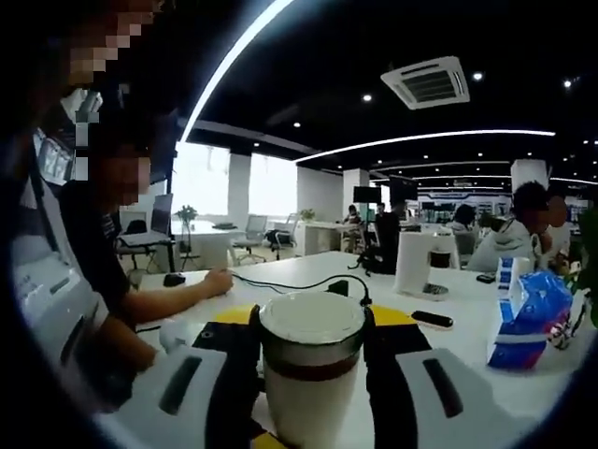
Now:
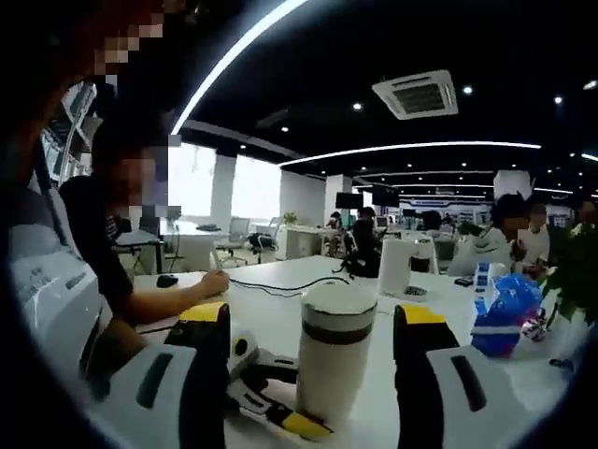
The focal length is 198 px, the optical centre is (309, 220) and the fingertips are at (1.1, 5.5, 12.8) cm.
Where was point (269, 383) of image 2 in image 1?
[259, 396]
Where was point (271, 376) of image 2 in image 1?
[262, 389]
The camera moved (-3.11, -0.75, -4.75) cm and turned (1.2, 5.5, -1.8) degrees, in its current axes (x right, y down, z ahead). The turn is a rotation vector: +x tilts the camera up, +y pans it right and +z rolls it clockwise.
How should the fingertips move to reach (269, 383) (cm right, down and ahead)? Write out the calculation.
Same point in image 1: (259, 396)
Lens distortion: too large to triangulate
Estimated depth ≈ 23.8 cm
Right of the camera ≈ -6.6 cm
Down from the camera ≈ 26.9 cm
Offset = (right, down, depth) − fingertips = (-6.6, 26.9, 23.8) − (1.1, 5.5, 12.8) = (-7.7, 21.4, 11.0) cm
Is that point where the fingertips would close? no
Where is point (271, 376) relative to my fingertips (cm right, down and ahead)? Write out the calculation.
Same point in image 1: (262, 389)
Lens distortion: too large to triangulate
Estimated depth ≈ 20.4 cm
Right of the camera ≈ -5.2 cm
Down from the camera ≈ 21.5 cm
Offset = (right, down, depth) − fingertips = (-5.2, 21.5, 20.4) − (1.1, 5.5, 12.8) = (-6.3, 16.0, 7.6) cm
Is that point where the fingertips would close? no
